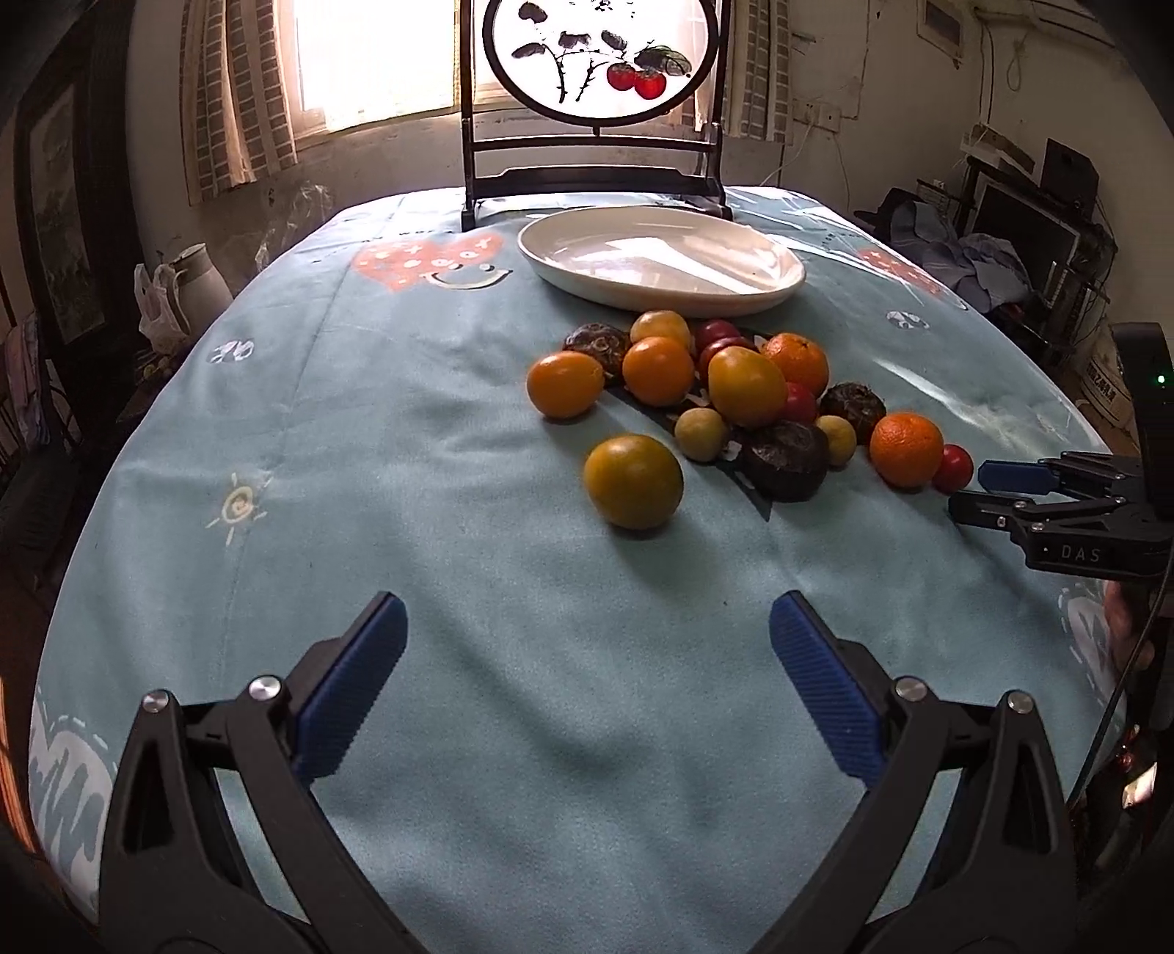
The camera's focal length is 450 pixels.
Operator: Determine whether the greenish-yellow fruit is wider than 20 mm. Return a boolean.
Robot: true
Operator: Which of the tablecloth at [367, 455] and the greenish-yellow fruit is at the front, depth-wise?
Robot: the greenish-yellow fruit
